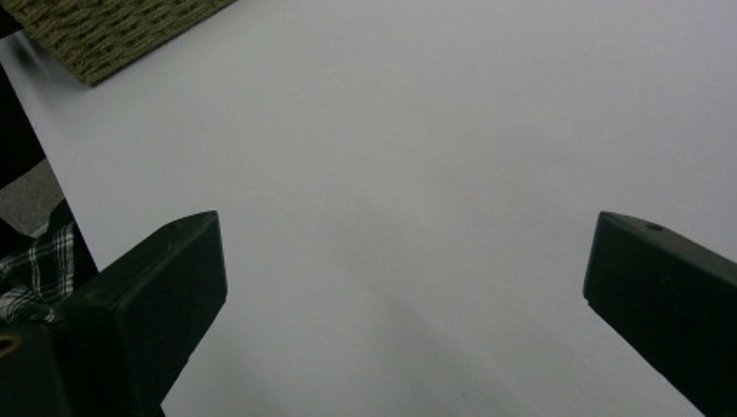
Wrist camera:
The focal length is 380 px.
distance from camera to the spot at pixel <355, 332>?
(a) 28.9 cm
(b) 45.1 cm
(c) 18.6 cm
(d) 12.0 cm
c
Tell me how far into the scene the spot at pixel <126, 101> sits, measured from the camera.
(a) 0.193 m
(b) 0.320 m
b
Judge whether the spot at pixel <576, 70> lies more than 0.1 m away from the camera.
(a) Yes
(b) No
a
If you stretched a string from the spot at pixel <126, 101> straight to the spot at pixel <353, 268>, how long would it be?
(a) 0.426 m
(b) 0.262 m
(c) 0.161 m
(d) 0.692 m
b
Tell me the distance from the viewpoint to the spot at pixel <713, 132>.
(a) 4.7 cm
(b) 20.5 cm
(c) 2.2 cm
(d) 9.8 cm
b
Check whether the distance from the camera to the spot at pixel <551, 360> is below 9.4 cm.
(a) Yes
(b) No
b
